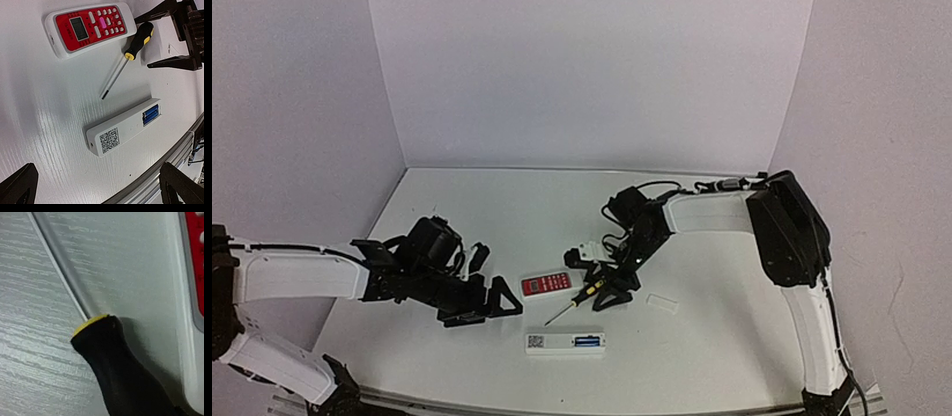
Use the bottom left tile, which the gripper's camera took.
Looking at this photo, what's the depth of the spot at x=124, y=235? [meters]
0.112 m
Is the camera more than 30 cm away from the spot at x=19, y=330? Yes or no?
no
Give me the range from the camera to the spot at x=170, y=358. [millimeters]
104 mm
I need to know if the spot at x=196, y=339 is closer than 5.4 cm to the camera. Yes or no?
no
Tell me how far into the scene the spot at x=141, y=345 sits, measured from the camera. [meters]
0.106 m
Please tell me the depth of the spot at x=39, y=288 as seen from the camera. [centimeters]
11.5 cm
